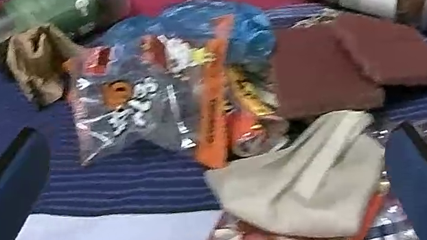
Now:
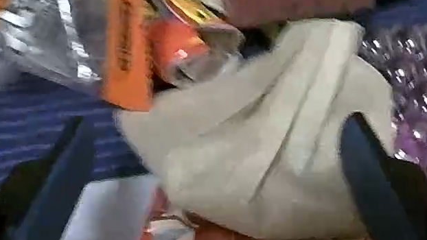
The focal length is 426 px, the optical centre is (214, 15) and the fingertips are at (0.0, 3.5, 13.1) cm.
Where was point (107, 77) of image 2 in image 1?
[199, 147]
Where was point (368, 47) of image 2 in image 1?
[374, 132]
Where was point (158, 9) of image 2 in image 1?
[234, 104]
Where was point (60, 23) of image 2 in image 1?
[169, 110]
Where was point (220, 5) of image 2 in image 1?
[276, 103]
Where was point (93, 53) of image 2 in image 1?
[190, 130]
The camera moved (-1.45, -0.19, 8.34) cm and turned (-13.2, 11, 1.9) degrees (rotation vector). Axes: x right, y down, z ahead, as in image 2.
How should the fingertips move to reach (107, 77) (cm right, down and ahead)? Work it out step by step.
Match in image 1: (199, 147)
Lens distortion: too large to triangulate
Estimated depth ≈ 14.5 cm
Right of the camera ≈ -3.8 cm
Down from the camera ≈ 2.2 cm
Offset = (right, down, depth) - fingertips = (-3.8, 2.2, 14.5) - (0.0, 3.5, 13.1) = (-3.8, -1.3, 1.4) cm
Between the fingers? no
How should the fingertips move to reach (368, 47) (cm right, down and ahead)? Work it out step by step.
Match in image 1: (374, 132)
Lens distortion: too large to triangulate
Estimated depth ≈ 16.8 cm
Right of the camera ≈ 6.4 cm
Down from the camera ≈ 1.4 cm
Offset = (right, down, depth) - fingertips = (6.4, 1.4, 16.8) - (0.0, 3.5, 13.1) = (6.4, -2.1, 3.7) cm
Between the fingers? no
